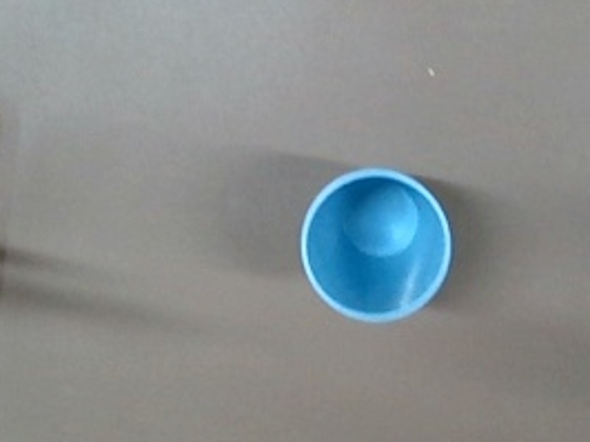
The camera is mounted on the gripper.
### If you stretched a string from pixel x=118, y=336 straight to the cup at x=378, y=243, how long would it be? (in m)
I'd say 0.182 metres.

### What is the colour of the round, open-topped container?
The container is blue.

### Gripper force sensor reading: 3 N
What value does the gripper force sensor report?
The gripper force sensor reports 3 N.

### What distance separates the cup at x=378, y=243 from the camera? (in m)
Around 0.554 metres.

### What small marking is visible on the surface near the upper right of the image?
A tiny pale speck

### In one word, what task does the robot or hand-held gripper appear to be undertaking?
Grasping

